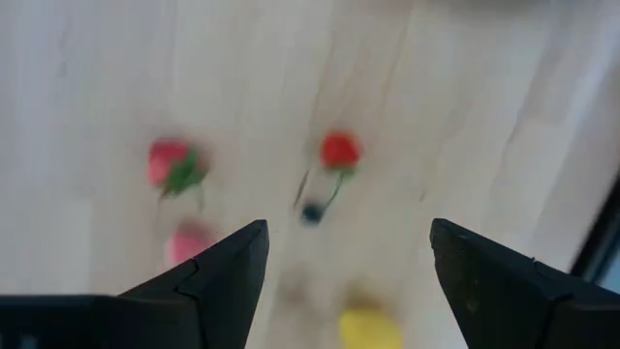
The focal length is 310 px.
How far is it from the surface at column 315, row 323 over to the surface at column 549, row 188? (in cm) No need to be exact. 22
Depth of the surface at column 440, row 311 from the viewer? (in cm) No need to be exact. 27
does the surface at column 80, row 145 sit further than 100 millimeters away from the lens Yes.
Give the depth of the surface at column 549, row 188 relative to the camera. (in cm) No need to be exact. 25
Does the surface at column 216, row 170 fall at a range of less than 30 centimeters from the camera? Yes.
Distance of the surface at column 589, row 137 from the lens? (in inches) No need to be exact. 9
